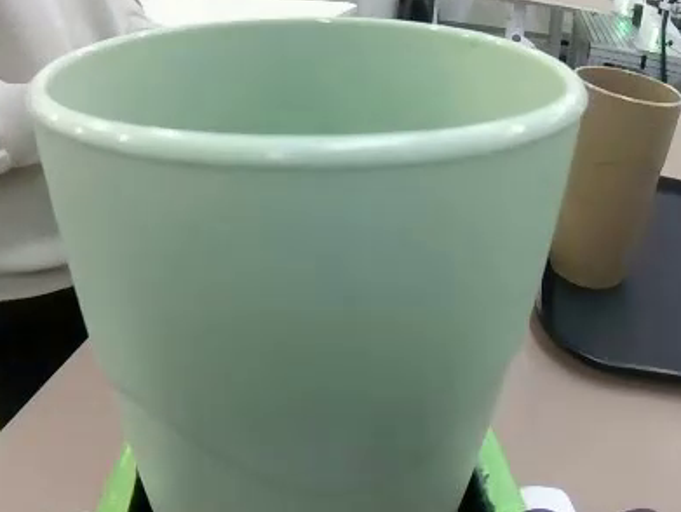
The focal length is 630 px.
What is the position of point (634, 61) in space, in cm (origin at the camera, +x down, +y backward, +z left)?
(-70.1, -209.4, -110.3)

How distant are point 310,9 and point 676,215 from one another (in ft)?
3.580

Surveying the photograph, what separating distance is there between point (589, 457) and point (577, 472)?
0.015 meters

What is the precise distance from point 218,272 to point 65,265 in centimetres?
60.1

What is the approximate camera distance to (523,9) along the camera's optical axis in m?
2.361

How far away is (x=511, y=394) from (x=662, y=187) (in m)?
0.398

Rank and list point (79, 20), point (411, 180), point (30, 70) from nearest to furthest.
1. point (411, 180)
2. point (30, 70)
3. point (79, 20)

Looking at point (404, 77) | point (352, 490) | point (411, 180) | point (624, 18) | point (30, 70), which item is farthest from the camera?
point (624, 18)

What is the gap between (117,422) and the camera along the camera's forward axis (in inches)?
13.55

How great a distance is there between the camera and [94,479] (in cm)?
30.7

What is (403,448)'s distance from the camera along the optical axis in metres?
0.076

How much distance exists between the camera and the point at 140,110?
9.5 centimetres

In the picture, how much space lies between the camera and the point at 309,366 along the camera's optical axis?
6.4cm

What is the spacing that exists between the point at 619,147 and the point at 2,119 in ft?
1.573

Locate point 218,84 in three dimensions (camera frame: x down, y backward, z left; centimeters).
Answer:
(-3.0, -10.6, 2.1)

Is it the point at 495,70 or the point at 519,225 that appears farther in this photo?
the point at 495,70

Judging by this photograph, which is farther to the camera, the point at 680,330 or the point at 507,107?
the point at 680,330

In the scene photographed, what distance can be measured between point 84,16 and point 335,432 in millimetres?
621

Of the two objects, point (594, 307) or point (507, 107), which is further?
point (594, 307)

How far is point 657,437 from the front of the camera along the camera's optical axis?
349 millimetres

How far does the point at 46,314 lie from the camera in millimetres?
613

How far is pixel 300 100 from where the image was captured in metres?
0.113

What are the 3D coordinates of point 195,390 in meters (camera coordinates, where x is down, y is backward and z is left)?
(0.015, -0.068, 0.016)
